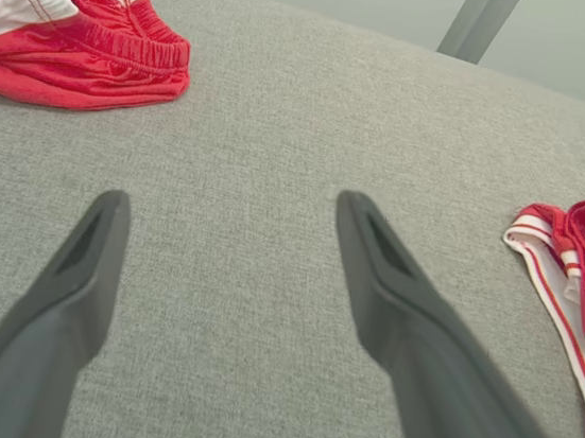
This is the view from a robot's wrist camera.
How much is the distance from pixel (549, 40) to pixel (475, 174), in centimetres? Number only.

61.6

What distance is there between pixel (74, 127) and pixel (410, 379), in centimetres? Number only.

22.7

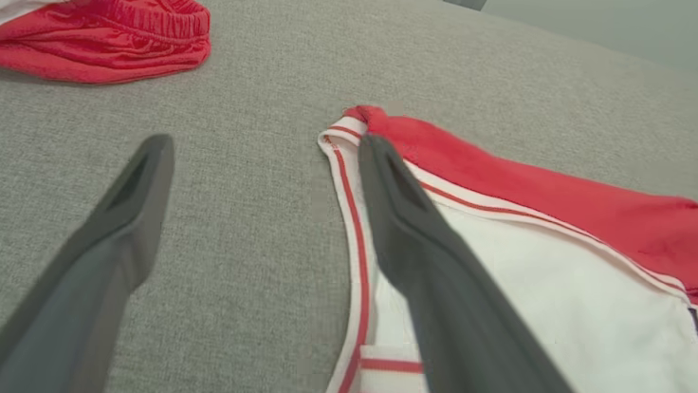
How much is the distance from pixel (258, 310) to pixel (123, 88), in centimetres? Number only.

14.0

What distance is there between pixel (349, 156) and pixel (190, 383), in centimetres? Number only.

13.8

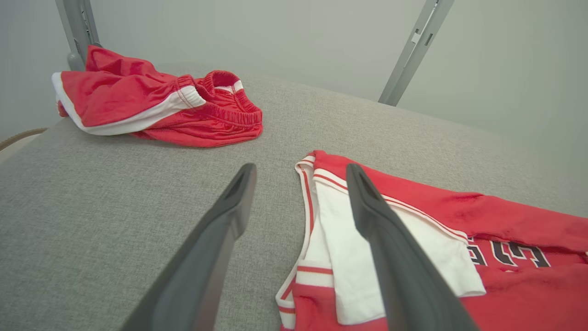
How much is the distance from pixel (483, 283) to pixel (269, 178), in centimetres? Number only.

22.5

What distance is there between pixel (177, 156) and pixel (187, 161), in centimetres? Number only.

1.4

